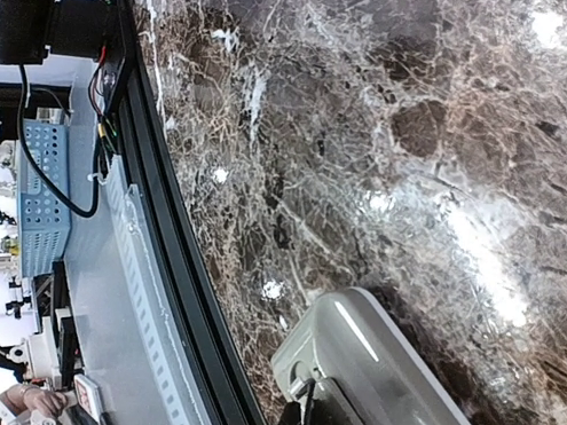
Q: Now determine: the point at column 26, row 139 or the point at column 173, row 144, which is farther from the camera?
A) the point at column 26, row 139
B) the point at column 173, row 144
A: A) the point at column 26, row 139
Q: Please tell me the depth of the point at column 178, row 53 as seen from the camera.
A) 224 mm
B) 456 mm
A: A) 224 mm
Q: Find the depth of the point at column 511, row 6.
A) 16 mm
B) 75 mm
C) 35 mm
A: B) 75 mm
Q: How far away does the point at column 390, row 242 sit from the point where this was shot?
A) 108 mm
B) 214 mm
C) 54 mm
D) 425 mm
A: A) 108 mm
